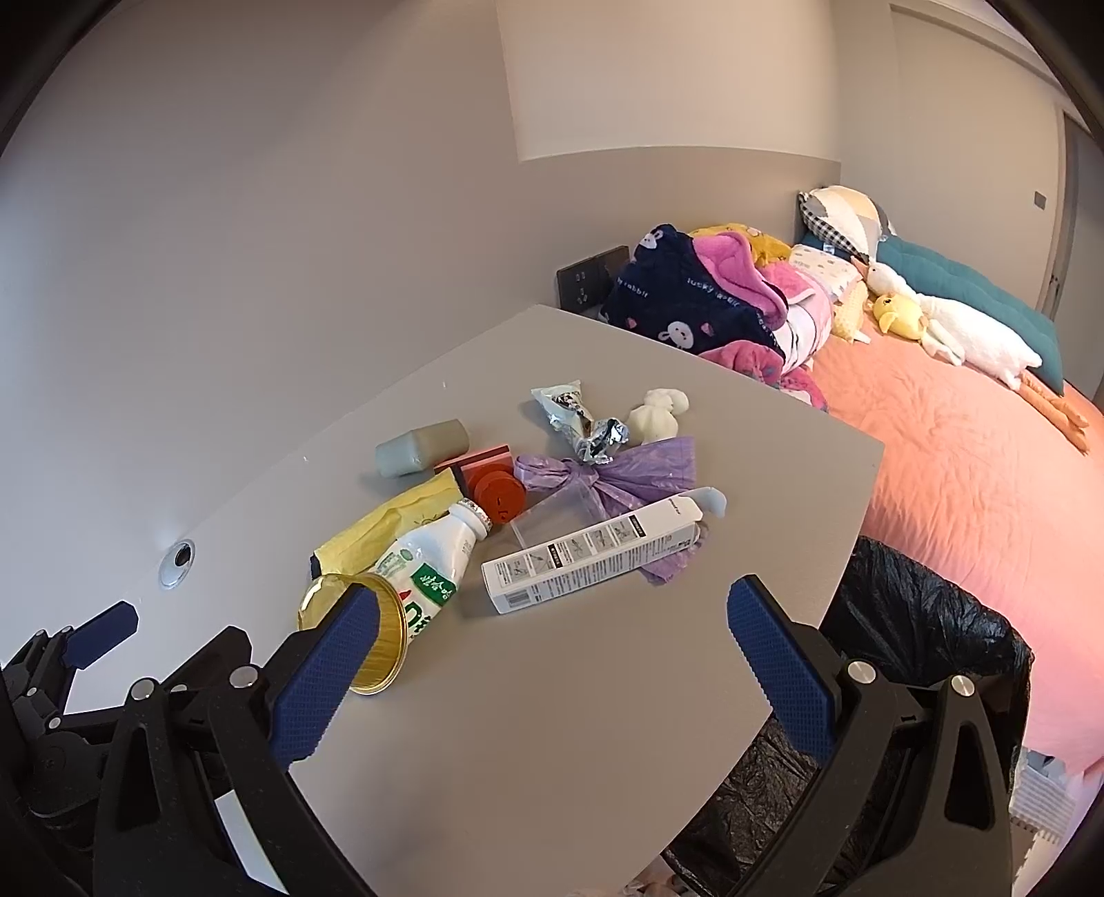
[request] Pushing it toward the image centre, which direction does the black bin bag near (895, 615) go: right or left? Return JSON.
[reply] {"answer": "left"}
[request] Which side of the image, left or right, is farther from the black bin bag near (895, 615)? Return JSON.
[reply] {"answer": "left"}
